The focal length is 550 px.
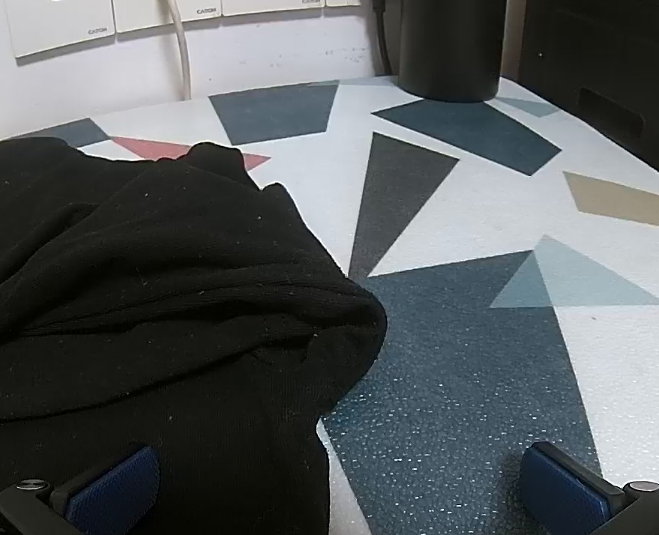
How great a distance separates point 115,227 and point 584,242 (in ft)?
0.695

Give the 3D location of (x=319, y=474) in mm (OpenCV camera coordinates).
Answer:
(-3, 58, 151)

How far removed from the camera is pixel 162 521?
0.125m

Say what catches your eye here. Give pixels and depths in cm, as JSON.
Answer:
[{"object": "black garment", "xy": [67, 285], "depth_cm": 19.0}]

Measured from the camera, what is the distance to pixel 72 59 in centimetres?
40.7

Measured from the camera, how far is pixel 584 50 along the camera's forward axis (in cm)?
40.4

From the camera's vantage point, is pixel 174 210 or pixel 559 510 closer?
pixel 559 510

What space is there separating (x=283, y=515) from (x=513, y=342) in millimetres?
109

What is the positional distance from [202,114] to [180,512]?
1.110 ft

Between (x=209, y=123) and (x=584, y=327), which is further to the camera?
(x=209, y=123)

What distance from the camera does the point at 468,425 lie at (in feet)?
0.555

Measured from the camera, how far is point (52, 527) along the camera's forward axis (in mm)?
76

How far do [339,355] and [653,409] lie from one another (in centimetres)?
11.2

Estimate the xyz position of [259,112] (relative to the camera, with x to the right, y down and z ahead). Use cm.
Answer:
(-5.2, -11.5, 40.3)

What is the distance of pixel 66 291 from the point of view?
0.192 meters

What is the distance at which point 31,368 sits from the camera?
18.1 centimetres

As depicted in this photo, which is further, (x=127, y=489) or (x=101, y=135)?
(x=101, y=135)

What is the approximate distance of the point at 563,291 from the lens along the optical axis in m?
0.226
